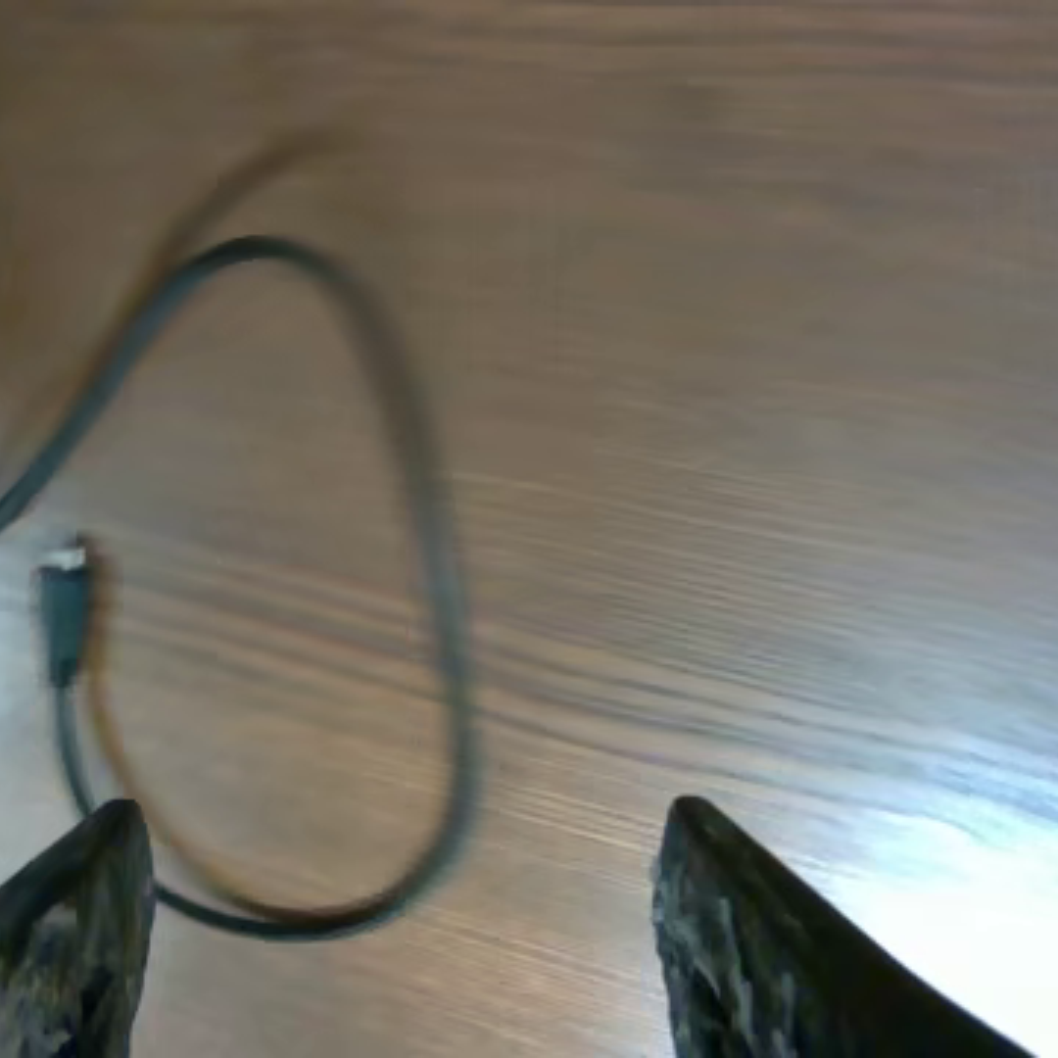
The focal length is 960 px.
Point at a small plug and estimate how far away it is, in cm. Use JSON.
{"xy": [69, 562], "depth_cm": 29.8}
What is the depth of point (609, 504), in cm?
24.5
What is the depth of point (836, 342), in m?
0.22
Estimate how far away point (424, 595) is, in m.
0.27
